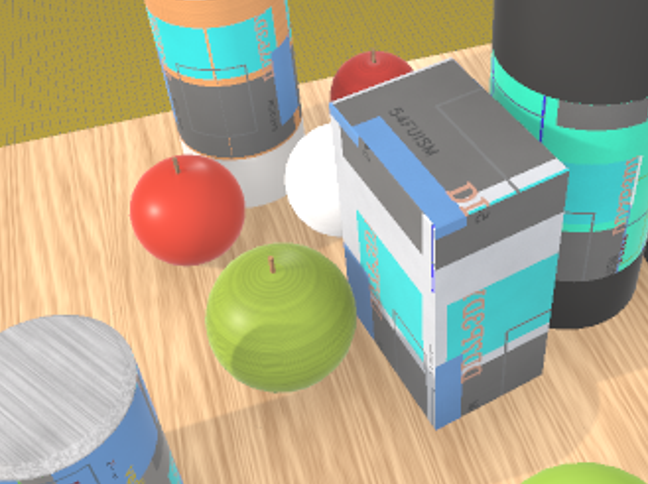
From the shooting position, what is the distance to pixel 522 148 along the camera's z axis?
0.383 metres

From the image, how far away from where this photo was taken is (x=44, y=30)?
77.07 inches

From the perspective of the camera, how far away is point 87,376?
0.369 m

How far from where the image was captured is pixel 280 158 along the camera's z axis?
56.3 centimetres

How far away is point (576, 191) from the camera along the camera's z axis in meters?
0.421

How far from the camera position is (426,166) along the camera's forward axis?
38.0 cm

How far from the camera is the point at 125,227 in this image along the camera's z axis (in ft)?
1.898
